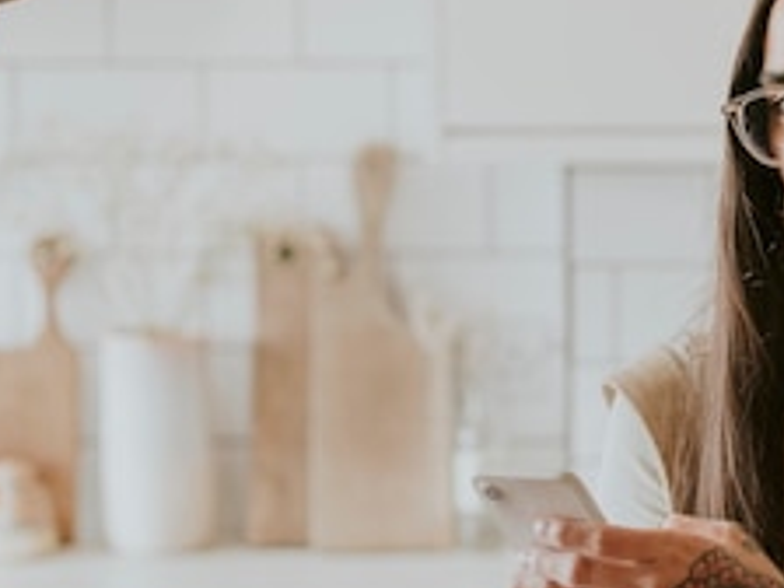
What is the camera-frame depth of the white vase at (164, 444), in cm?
374.2
